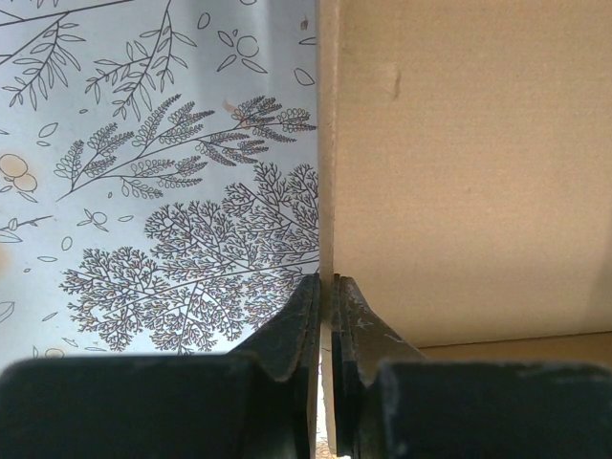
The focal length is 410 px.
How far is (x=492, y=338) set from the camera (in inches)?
8.70

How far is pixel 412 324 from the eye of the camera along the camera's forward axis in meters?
0.216

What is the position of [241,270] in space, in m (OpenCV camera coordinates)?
(-0.031, 0.020, 0.201)

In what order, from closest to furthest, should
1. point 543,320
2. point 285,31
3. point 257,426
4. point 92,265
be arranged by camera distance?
point 257,426 < point 285,31 < point 92,265 < point 543,320

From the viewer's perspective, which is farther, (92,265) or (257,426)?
(92,265)

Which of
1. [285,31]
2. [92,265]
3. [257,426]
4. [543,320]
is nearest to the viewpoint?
[257,426]

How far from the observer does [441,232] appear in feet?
0.639

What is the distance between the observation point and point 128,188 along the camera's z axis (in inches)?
7.13

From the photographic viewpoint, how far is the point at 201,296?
0.675 ft

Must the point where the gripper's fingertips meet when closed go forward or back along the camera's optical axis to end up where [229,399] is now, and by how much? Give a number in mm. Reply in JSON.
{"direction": "back", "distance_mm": 117}

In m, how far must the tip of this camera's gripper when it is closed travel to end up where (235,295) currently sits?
0.074

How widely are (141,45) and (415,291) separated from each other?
0.162 meters

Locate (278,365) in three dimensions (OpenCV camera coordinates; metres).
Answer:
(-0.005, 0.023, 0.071)

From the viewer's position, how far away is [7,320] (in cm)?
20.4

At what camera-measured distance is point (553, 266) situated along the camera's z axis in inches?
8.08

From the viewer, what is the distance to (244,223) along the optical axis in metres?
0.191

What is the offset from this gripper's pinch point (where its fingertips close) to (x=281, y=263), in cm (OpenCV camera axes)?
(-2.1, -0.4, 5.3)

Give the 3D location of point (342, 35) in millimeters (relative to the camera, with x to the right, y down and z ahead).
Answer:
(14, -74, 157)

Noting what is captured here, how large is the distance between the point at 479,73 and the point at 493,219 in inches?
2.71

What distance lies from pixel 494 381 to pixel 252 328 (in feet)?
0.638

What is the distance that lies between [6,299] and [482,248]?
0.228 metres

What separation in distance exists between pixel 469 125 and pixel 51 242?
0.190m

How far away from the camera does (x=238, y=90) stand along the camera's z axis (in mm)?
167

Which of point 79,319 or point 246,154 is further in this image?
point 79,319

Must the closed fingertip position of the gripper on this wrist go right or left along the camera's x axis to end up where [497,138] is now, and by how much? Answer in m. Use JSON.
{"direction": "right", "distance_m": 0.076}

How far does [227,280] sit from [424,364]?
0.584 feet

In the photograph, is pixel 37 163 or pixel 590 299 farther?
pixel 590 299
